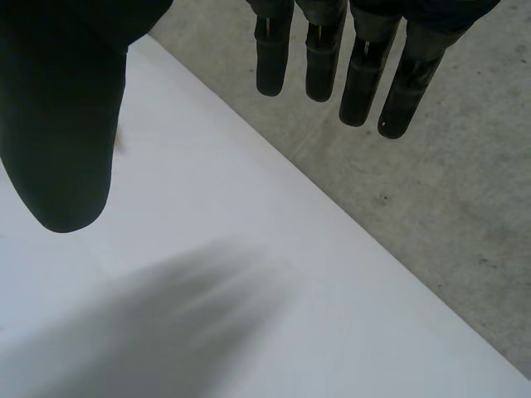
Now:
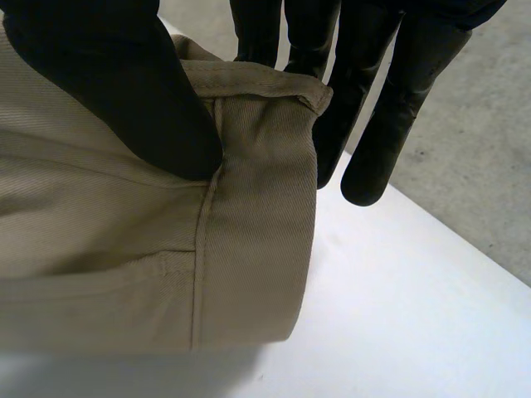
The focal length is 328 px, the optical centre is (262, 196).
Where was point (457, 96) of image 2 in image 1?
[417, 152]
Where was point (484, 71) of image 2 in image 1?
[440, 134]
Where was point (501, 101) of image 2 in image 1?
[452, 160]
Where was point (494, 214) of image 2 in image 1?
[443, 258]
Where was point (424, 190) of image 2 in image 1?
[385, 230]
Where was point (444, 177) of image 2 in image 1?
[402, 221]
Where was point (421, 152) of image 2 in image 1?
[385, 197]
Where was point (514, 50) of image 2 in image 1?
[463, 119]
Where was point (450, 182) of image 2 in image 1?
[407, 226]
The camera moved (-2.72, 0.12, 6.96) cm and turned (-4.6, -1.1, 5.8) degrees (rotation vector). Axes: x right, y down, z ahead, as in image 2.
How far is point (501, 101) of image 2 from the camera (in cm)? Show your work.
In image 1: (452, 160)
Lens distortion: small
With the camera's turn undone = (452, 160) rotated by (4.6, 1.1, -5.8) degrees = (457, 113)
Shift in x = 457 - 501 = -44 px
Pixels from centre = 457 - 262 = 195 px
Depth = (focal length × move right - pixels from centre × move ahead) / shift = (328 × (-2.72) - 195 × 6.96) / (-44) = (-892.16 - 1357.2) / (-44) = -2249.36 / (-44) = 51.1 cm
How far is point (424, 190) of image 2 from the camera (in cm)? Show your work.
In image 1: (385, 230)
Lens distortion: small
With the camera's turn undone = (385, 230) rotated by (4.6, 1.1, -5.8) degrees = (393, 191)
Shift in x = 393 - 424 = -31 px
Pixels from centre = 393 - 262 = 131 px
Depth = (focal length × move right - pixels from centre × move ahead) / shift = (328 × (-2.72) - 131 × 6.96) / (-31) = (-892.16 - 911.76) / (-31) = -1803.92 / (-31) = 58.2 cm
